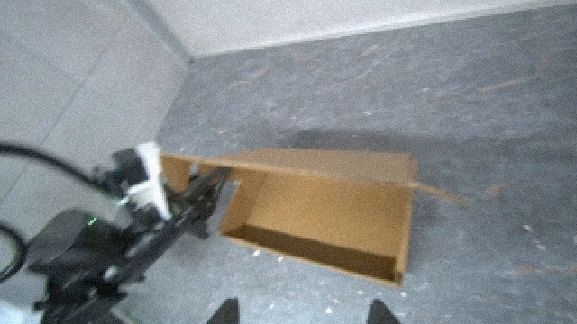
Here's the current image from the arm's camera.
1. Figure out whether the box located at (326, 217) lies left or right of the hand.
Right
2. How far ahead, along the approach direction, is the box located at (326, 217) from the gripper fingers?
25.8 cm
